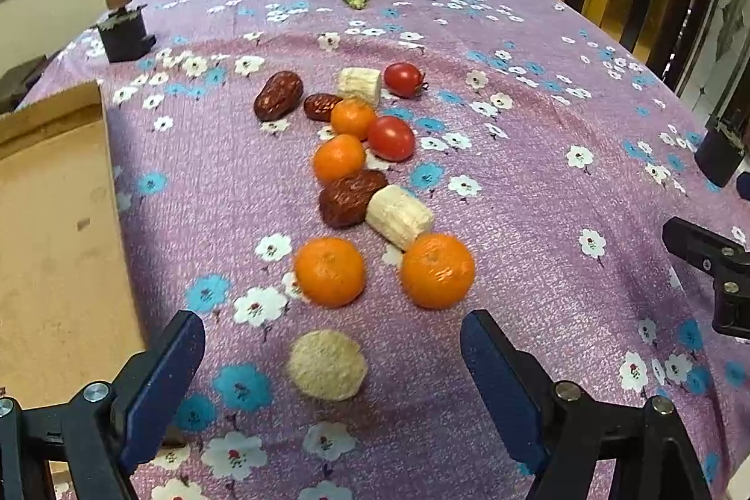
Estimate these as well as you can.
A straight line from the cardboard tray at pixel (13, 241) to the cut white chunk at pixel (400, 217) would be 259 mm long.
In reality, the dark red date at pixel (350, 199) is 26 mm wide.
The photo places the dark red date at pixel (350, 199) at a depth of 195 mm.
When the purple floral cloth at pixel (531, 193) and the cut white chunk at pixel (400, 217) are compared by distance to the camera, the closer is the cut white chunk.
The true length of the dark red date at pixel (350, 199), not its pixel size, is 38 mm.
